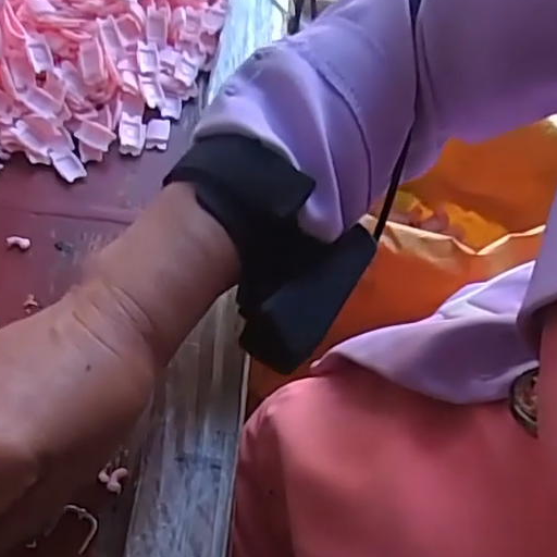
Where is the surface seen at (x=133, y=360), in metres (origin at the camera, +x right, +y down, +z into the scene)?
(-0.051, 0.029, 0.221)

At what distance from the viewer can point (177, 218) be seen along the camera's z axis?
0.247 meters

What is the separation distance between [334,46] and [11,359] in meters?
0.173

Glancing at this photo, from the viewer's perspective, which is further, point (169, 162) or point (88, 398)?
point (169, 162)

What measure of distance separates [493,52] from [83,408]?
19.4 centimetres

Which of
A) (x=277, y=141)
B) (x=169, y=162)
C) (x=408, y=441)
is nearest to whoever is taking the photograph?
(x=277, y=141)

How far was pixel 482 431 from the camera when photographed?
28.8 cm

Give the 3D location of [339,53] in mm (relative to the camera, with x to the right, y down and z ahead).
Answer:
(22, -86, 271)

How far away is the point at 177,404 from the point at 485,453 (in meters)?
0.132

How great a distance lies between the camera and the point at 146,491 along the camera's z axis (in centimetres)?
25.5

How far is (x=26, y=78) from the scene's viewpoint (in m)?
0.381

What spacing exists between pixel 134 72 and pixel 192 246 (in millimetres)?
212

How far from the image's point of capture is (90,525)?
10.12 inches

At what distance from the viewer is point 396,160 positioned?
289 mm

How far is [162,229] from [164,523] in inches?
4.61

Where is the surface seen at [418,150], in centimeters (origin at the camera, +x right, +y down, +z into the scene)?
(5.8, -5.3, 30.0)

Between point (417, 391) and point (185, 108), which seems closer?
point (417, 391)

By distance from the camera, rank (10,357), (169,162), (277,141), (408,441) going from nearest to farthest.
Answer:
1. (10,357)
2. (277,141)
3. (408,441)
4. (169,162)

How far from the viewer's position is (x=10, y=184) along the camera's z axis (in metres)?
0.363

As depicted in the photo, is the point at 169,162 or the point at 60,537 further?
the point at 169,162

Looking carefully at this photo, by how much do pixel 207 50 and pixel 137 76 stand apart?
5.5 centimetres

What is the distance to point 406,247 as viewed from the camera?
613 mm

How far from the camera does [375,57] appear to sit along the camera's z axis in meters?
0.271
